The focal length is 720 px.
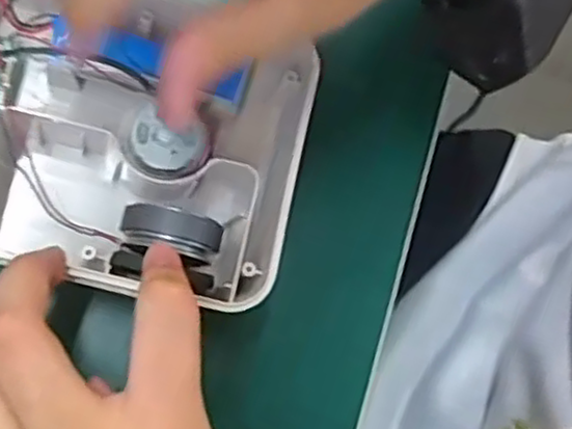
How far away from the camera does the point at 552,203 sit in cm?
41.7

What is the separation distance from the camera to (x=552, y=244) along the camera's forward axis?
399mm

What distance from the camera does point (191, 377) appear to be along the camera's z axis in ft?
0.641

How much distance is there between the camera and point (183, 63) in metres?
0.189

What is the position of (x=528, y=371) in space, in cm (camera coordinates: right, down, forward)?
(9.9, 6.8, 33.9)

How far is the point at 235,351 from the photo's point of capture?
259 mm

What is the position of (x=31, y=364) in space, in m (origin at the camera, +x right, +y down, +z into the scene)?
(-0.064, 0.038, 0.172)

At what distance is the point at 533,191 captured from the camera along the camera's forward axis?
43.0 cm

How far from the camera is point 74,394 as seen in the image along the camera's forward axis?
17.8cm

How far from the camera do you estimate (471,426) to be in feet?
1.199

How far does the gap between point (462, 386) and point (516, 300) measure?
50mm

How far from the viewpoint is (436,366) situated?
400mm

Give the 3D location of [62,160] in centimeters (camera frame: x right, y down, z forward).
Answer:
(-8.4, -2.0, 25.8)

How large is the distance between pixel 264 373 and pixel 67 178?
10.0 centimetres
